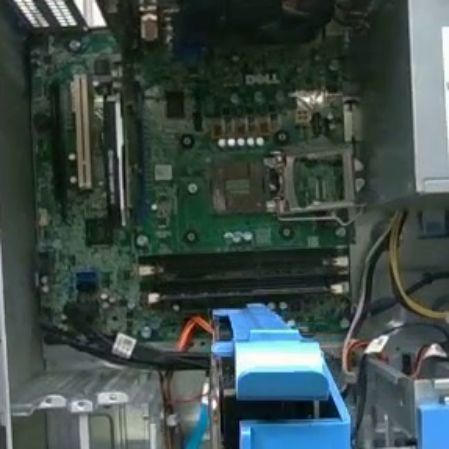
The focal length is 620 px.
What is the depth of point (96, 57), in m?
0.483
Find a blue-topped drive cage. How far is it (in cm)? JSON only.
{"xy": [285, 413], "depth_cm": 11.2}
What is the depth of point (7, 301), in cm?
40.9
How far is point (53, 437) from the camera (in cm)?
50.0
